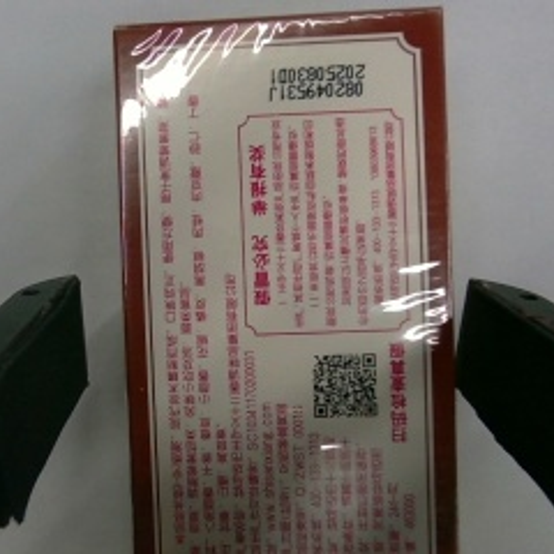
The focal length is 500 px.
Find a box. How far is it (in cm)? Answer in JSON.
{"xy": [287, 303], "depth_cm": 8.8}
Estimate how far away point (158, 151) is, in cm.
8.9
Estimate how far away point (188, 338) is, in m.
0.09
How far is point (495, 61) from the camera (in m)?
0.11
